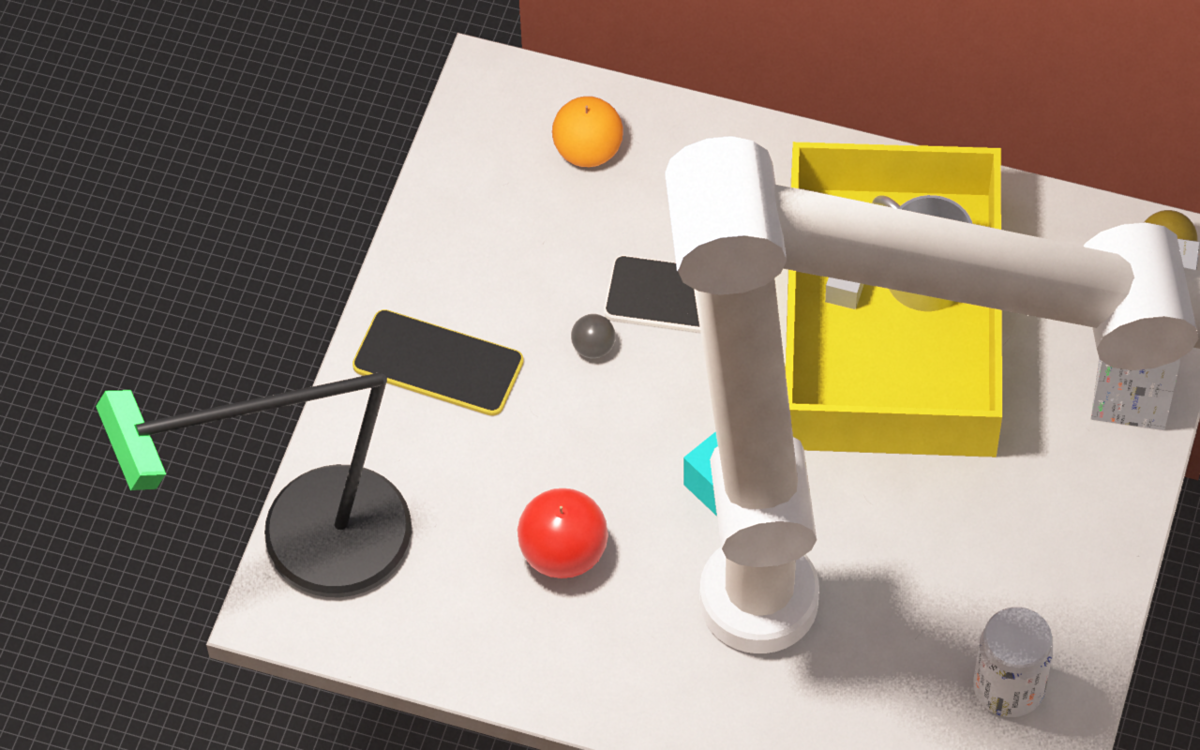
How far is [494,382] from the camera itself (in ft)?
11.206

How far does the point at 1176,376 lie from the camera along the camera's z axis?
10.822 ft

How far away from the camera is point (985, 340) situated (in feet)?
11.271

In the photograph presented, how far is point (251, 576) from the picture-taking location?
3323 mm

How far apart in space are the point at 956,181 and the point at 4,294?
148.1 centimetres

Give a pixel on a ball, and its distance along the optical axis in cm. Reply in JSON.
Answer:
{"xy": [592, 336], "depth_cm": 340.3}

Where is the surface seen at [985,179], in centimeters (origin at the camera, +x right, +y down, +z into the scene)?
(37.5, -19.0, 349.8)

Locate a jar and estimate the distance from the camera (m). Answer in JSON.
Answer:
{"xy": [1013, 662], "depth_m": 3.149}

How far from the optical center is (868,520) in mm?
3340

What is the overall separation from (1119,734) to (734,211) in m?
1.637

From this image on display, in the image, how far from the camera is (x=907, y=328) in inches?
135.59

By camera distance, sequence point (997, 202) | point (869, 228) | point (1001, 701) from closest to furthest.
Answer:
point (869, 228)
point (1001, 701)
point (997, 202)

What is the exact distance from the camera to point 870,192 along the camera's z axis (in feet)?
11.566

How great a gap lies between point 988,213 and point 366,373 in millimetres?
628

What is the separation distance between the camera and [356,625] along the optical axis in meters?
3.294

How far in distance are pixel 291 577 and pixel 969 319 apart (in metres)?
0.697

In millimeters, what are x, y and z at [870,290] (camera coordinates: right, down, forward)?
(261, -82, 3467)

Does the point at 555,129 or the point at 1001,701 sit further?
the point at 555,129

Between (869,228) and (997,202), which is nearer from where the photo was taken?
(869,228)
